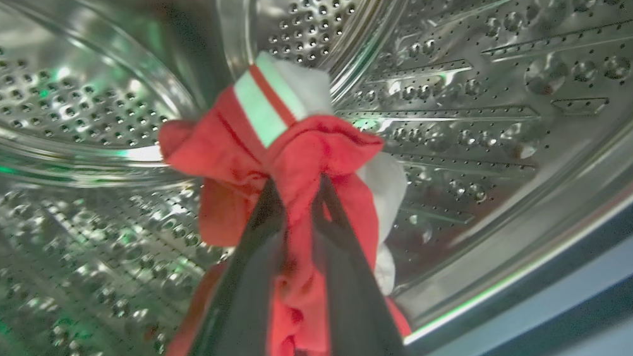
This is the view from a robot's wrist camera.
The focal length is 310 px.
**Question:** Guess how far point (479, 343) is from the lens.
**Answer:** around 16.4 cm

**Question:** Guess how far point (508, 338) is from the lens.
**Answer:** around 15.7 cm

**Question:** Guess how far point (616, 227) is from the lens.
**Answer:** around 14.0 cm

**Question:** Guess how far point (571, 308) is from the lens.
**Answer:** around 14.2 cm

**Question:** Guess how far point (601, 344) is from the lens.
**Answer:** around 12.9 cm

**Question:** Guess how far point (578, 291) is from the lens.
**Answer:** around 14.3 cm

